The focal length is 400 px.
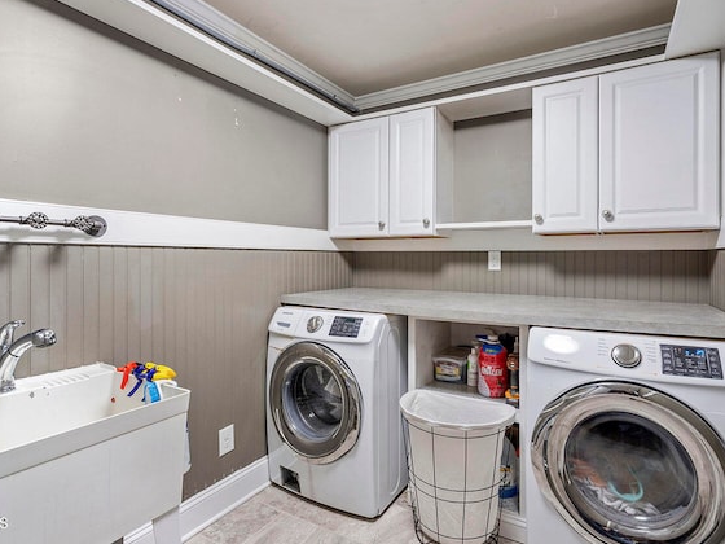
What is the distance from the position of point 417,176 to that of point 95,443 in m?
1.94

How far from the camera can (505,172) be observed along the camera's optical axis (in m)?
2.43

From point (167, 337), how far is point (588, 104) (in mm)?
2215

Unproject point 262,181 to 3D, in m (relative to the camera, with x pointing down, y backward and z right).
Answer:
(-0.50, -2.26, -0.56)

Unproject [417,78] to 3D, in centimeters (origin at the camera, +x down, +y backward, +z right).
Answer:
(-123, -253, 35)

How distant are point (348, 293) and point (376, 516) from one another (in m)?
1.21

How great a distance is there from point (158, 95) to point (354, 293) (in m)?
1.44

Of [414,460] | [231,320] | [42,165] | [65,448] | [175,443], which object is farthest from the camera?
[231,320]

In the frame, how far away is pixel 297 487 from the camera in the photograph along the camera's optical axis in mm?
2130

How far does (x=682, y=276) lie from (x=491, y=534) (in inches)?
60.8

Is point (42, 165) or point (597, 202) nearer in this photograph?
point (42, 165)

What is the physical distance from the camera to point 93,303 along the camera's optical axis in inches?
61.2

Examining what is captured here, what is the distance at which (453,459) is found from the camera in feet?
5.20

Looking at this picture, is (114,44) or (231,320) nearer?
(114,44)

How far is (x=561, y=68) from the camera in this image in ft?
7.18

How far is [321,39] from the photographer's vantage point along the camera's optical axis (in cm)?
210

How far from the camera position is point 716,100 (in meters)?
1.63

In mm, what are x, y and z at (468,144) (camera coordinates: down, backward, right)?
(-820, -2540, 682)

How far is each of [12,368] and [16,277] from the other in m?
0.30

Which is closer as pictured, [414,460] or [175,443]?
[175,443]

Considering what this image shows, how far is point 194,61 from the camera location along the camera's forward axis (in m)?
1.86

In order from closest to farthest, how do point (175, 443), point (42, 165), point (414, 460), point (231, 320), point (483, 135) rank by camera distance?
point (175, 443) → point (42, 165) → point (414, 460) → point (231, 320) → point (483, 135)

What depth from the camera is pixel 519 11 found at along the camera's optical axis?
5.97ft
